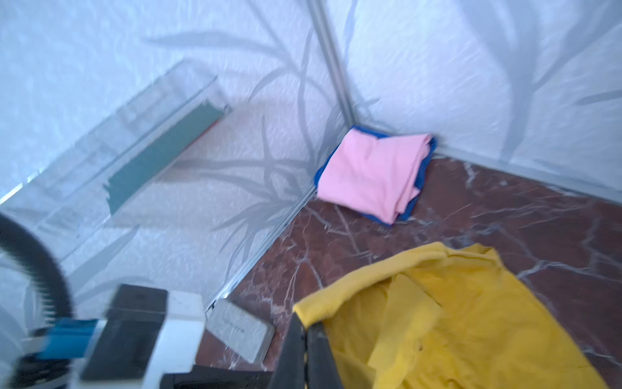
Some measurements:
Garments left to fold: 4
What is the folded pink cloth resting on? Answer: The folded pink cloth is on top of something blue that looks like folded fabric.
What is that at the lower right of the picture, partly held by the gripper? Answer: It's a piece of yellow cloth, possibly a garment.
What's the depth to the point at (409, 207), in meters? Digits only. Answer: 0.468
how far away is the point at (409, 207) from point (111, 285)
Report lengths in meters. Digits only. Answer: 0.652
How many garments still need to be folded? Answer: 4 garments
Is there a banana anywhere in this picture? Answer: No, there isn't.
